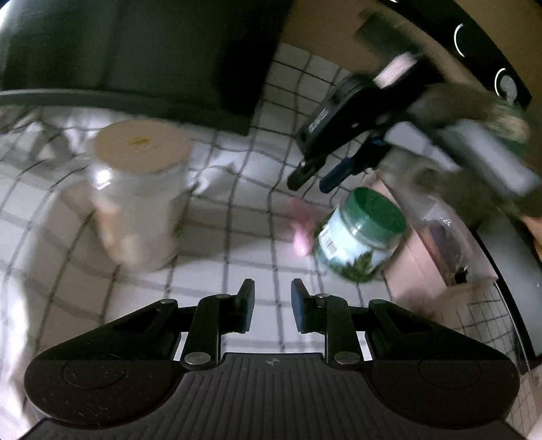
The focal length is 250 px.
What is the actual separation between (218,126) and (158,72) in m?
0.080

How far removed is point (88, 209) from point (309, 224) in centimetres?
24.5

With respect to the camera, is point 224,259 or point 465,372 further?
point 224,259

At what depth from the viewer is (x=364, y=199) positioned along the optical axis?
23.1 cm

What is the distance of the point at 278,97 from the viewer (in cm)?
31.5

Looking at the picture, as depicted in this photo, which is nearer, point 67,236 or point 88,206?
point 67,236

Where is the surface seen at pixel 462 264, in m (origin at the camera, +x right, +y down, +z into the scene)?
(0.323, 0.065, 0.337)

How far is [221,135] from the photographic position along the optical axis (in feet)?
1.011

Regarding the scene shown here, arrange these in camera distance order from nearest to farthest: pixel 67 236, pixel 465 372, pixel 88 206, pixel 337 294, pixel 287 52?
pixel 465 372 < pixel 67 236 < pixel 88 206 < pixel 337 294 < pixel 287 52

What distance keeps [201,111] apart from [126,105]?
0.078 metres

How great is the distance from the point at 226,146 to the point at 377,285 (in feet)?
0.824

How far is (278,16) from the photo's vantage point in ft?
0.523

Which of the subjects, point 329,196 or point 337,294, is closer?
point 337,294

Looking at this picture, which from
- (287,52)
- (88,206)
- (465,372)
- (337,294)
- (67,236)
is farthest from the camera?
(287,52)

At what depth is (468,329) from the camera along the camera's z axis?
0.891 feet

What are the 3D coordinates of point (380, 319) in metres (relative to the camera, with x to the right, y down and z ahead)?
(0.036, 0.031, 0.075)

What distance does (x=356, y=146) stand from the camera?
0.358m

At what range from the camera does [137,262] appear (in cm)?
18.7

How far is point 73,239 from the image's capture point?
0.166m

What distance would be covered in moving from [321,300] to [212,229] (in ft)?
0.581

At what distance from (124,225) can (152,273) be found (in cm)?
5.7

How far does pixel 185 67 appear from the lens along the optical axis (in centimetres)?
18.4

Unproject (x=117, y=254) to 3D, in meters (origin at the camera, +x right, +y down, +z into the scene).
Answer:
(-0.129, 0.024, 0.183)
